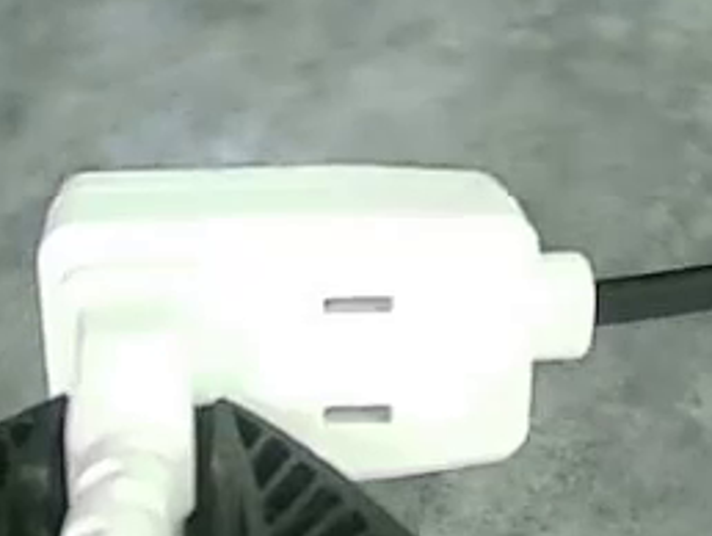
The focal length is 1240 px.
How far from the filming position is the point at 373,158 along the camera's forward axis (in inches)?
5.25

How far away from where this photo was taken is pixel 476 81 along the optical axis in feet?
0.430

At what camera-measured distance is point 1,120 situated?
12.7 cm

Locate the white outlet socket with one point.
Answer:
(282, 308)

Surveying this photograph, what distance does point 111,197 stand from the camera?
0.131 meters

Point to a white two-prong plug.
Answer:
(114,518)

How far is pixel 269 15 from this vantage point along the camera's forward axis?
0.125 m

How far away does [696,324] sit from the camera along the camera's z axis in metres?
0.147

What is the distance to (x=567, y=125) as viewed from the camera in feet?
0.441
